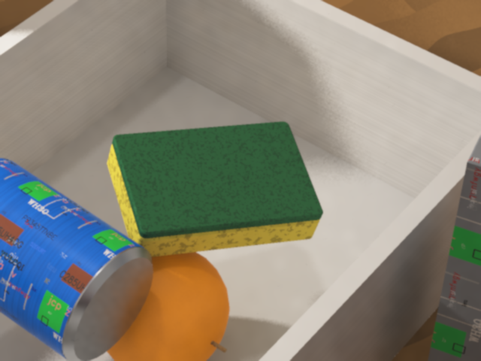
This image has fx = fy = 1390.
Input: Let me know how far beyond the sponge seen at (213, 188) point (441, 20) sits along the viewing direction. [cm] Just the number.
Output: 29.7
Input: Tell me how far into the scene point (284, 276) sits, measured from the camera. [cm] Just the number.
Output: 91.3
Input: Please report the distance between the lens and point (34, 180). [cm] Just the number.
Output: 78.2
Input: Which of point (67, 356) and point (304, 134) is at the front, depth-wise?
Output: point (67, 356)
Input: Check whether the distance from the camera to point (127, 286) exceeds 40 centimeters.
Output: yep
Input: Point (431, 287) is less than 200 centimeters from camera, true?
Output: yep
